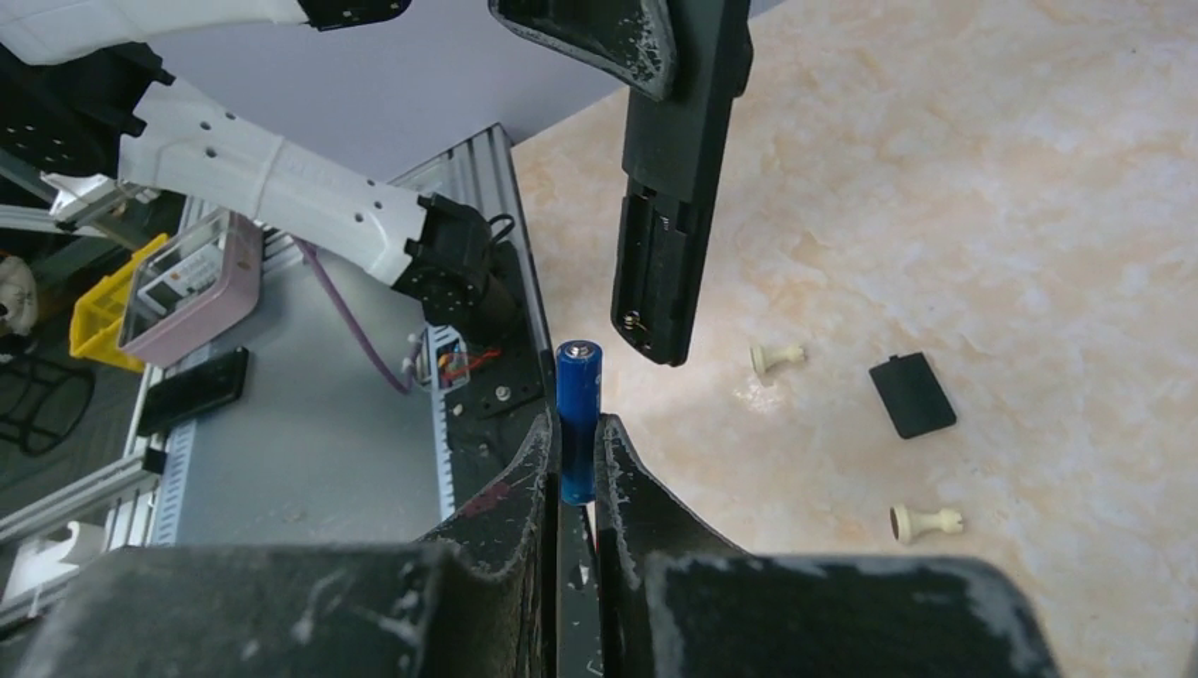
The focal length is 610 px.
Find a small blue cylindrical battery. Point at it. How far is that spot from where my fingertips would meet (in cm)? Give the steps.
Where the fingertips would meet: pixel (582, 427), depth: about 14.9 cm
Small blue cylindrical battery: pixel (579, 353), depth: about 13.3 cm
Forward = object depth - fingertip depth = 13.3 - 14.9 = -1.6 cm
Right of the fingertips: about 0.0 cm
Down from the fingertips: about -1.8 cm
Distance = sqrt(forward^2 + right^2 + down^2) = sqrt((-1.6)^2 + 0.0^2 + (-1.8)^2) = 2.4 cm
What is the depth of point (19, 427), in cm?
257.3
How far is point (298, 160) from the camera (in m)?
0.444
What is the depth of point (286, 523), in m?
0.602
